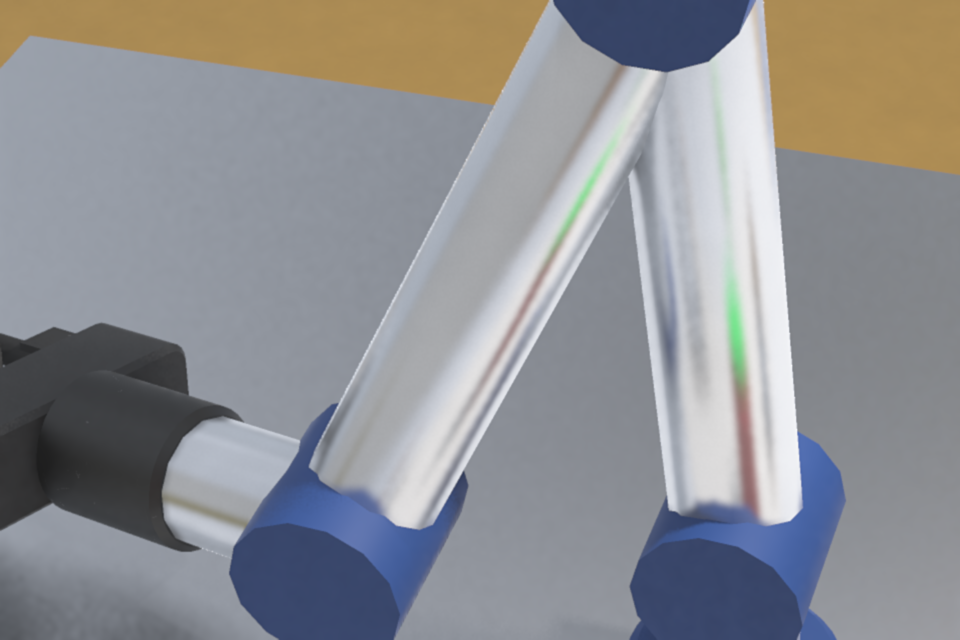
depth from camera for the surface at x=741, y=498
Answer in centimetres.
84.8 cm
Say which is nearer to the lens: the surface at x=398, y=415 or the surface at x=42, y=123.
The surface at x=398, y=415
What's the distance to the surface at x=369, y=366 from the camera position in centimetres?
81.7 cm
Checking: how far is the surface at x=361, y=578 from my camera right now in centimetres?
82.1 cm
